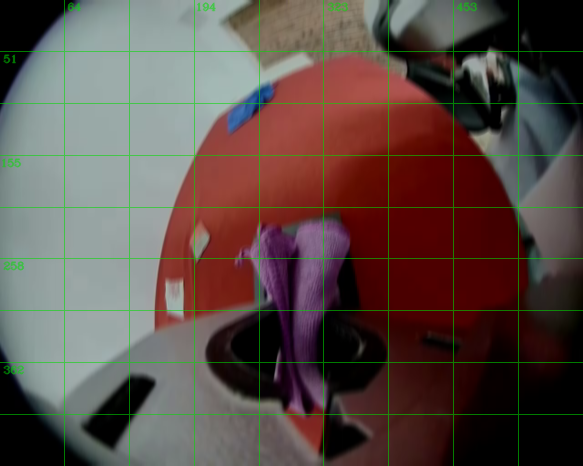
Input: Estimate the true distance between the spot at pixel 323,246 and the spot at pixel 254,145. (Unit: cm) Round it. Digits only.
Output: 32
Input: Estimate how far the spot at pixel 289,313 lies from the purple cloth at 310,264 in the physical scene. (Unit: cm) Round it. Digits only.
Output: 3
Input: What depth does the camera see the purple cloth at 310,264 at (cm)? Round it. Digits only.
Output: 8
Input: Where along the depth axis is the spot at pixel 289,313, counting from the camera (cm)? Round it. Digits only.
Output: 8
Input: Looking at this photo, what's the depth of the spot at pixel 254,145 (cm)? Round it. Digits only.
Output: 29
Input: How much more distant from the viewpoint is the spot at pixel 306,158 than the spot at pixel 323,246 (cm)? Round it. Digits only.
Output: 12
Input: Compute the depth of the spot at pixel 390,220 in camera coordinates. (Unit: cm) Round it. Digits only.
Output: 12
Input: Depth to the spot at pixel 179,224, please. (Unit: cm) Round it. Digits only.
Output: 35
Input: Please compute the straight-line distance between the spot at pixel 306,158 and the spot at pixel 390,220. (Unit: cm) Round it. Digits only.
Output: 15
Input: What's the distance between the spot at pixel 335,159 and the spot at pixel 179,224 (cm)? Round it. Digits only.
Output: 45
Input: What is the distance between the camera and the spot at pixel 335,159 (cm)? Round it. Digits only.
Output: 18
